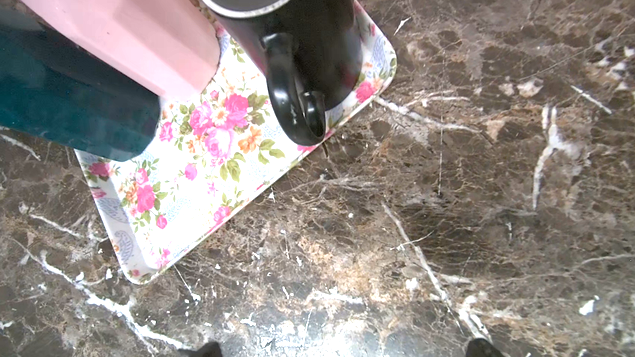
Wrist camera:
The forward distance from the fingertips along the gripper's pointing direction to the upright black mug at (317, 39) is 11.0 centimeters.
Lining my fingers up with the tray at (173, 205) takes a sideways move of 16.3 centimeters to the left.
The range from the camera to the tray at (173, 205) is 24.0 centimeters.
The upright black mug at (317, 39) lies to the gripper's left.
